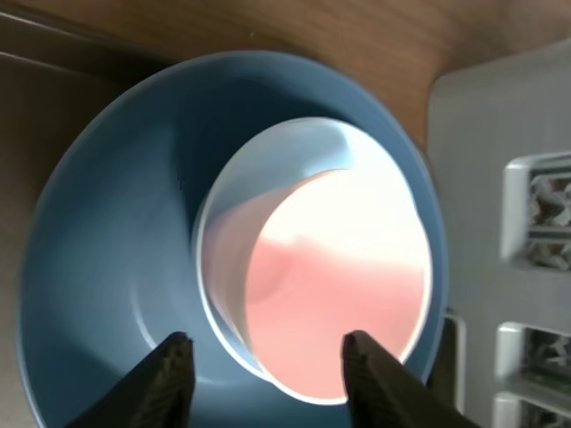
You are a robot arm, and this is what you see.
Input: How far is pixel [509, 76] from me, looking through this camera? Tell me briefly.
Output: The camera sees pixel [509, 76] at a depth of 241 millimetres.
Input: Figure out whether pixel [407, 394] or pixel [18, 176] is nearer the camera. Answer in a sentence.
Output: Weighing pixel [18, 176] against pixel [407, 394] for camera distance, the nearer is pixel [407, 394].
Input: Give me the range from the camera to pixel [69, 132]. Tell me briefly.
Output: In camera coordinates, pixel [69, 132] has a depth of 167 millimetres.
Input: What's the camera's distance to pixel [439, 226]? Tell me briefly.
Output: The photo places pixel [439, 226] at a depth of 212 millimetres.
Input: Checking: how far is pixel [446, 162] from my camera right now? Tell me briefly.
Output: Pixel [446, 162] appears at a camera distance of 269 millimetres.
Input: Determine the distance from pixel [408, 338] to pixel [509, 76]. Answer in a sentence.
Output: Measured point to point, pixel [408, 338] and pixel [509, 76] are 185 millimetres apart.
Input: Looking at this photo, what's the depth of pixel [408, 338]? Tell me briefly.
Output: The distance from the camera to pixel [408, 338] is 144 millimetres.
